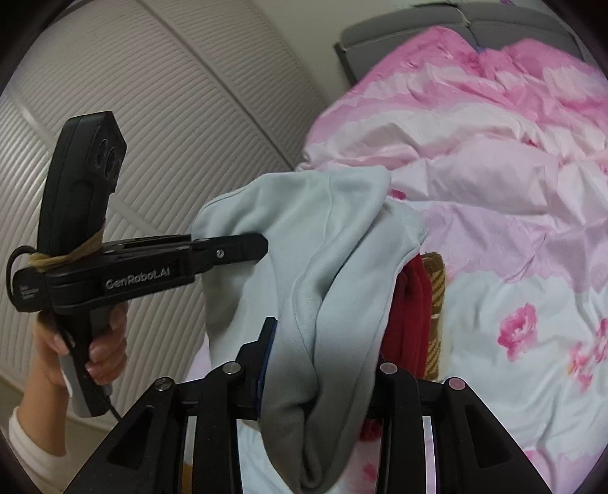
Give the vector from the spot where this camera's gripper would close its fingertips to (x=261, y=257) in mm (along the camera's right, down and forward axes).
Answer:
(-33, -39, 34)

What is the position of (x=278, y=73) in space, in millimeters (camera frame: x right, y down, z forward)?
(-216, -1404, 1333)

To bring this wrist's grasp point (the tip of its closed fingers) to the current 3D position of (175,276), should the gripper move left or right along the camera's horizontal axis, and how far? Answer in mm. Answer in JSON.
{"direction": "left", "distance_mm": 65}

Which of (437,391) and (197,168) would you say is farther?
(197,168)

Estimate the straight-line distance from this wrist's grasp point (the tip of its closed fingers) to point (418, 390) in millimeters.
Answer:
74

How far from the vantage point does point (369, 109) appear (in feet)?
1.684

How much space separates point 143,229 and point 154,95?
0.663 metres

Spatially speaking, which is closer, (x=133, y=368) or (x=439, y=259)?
(x=439, y=259)

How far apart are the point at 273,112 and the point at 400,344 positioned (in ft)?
5.342

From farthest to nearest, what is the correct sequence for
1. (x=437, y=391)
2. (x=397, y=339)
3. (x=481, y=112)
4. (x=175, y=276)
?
(x=481, y=112) → (x=397, y=339) → (x=175, y=276) → (x=437, y=391)

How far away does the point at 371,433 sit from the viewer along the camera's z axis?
0.135m

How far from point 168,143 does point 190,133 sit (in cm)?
13.7

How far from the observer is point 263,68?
1226 mm

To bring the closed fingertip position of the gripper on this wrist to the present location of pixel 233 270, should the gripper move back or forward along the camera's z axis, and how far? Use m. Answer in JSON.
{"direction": "forward", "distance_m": 0.033}

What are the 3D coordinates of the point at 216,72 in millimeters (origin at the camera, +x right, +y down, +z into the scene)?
(-535, -1110, 960)

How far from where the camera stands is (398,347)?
0.567 feet

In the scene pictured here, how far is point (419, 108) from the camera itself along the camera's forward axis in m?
0.415

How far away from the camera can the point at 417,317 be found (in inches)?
7.33

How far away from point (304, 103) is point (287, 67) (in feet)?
1.216

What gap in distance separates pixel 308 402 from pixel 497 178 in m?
0.420

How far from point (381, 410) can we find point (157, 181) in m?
1.100

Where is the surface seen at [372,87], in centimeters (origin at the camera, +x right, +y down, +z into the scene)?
(24.2, -63.8, 66.2)

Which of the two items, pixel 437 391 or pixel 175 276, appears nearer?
pixel 437 391

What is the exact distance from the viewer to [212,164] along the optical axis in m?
1.067

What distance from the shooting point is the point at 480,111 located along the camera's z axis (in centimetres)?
30.5

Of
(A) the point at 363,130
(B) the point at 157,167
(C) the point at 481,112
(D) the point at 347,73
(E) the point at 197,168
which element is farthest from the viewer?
(D) the point at 347,73

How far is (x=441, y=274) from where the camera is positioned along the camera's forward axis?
241 millimetres
